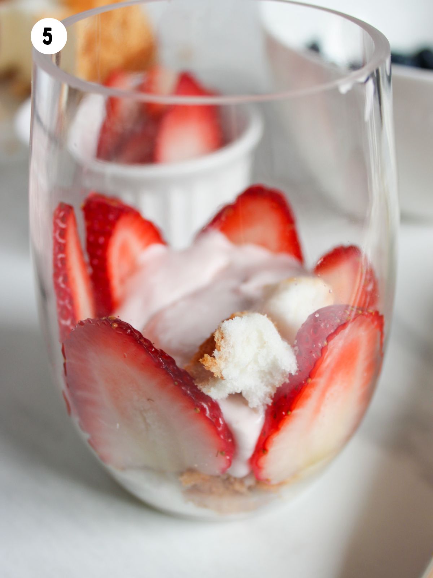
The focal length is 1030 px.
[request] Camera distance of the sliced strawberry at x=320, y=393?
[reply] Its depth is about 23.2 cm.
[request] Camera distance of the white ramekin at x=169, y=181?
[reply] Its depth is about 36.0 cm.
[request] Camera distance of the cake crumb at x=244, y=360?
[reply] Its depth is about 22.4 cm.
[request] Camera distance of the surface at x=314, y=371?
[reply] Its depth is about 22.7 cm.
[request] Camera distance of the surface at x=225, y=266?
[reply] Its depth is about 28.3 cm.
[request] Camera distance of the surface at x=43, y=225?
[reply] Its depth is about 24.9 cm.
